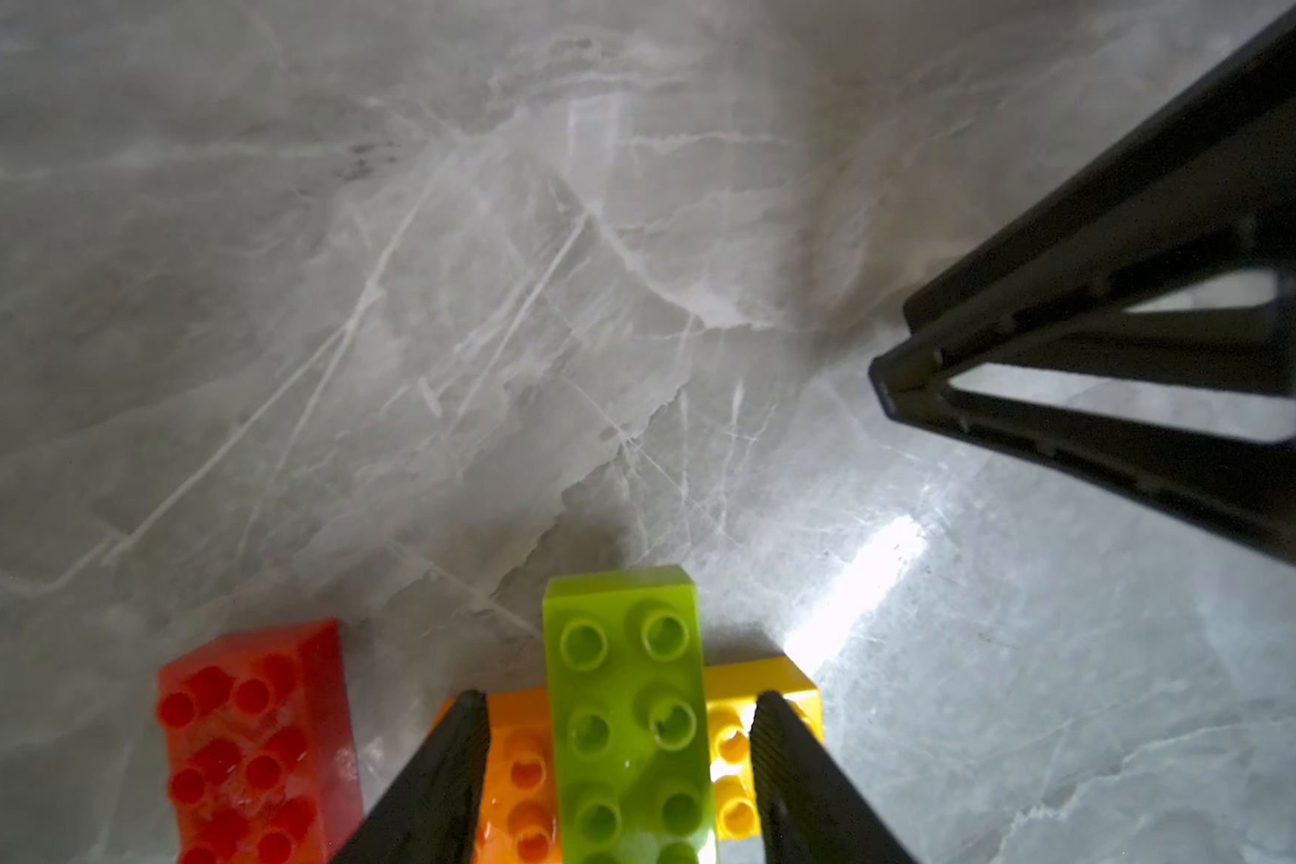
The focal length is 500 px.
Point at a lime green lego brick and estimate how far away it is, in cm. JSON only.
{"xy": [619, 620], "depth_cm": 10.1}
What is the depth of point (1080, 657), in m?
0.149
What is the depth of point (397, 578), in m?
0.136
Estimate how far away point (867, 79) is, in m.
0.146
